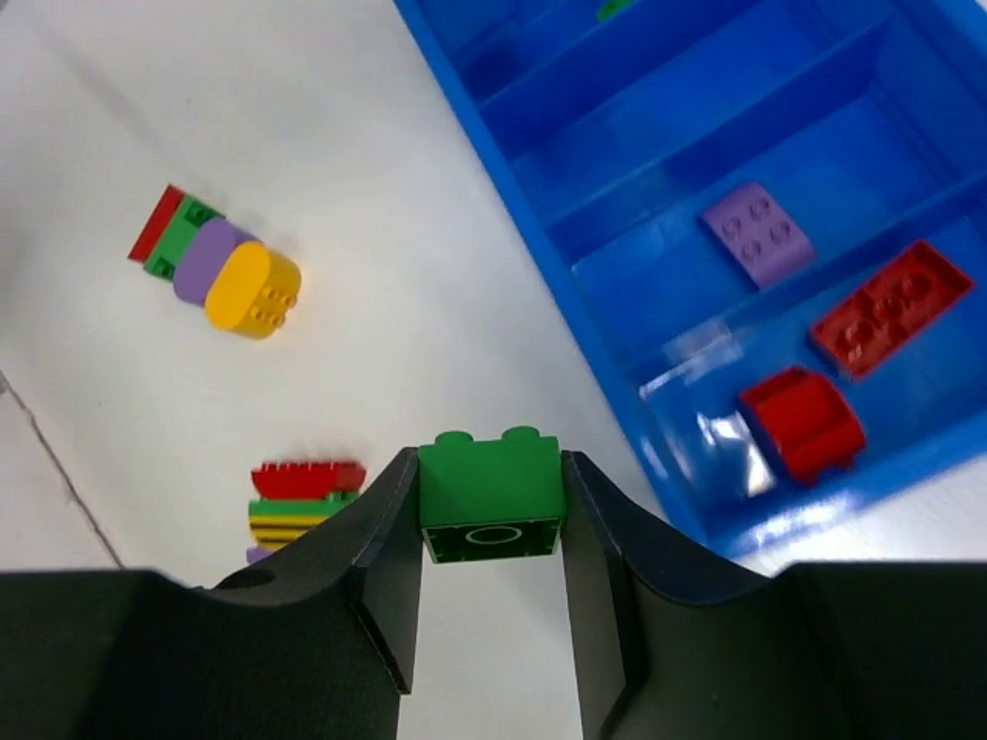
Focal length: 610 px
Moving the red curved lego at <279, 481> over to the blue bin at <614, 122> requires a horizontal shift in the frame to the right.
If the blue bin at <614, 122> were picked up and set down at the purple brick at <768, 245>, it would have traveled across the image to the right.
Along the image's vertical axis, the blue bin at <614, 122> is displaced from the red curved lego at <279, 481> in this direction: up.
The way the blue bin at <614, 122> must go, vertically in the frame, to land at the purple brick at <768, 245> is down.
